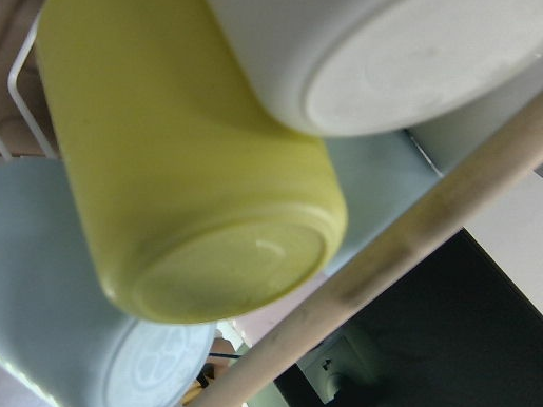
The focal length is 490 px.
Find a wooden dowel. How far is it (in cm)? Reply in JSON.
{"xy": [508, 156], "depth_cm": 12.0}
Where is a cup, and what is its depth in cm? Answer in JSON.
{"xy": [21, 311], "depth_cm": 14.5}
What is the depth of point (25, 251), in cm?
15.0
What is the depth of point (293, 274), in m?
0.12
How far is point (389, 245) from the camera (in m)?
0.14
